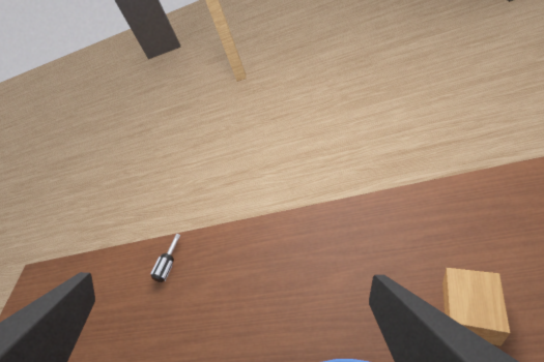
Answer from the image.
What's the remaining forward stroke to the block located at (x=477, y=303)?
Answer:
roughly 18.4 centimeters
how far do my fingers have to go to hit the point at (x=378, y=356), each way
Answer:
16.9 centimeters to the right / 24.1 centimeters down / 19.2 centimeters forward
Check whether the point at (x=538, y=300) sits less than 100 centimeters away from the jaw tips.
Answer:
yes
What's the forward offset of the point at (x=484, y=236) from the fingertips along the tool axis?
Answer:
roughly 28.0 centimeters
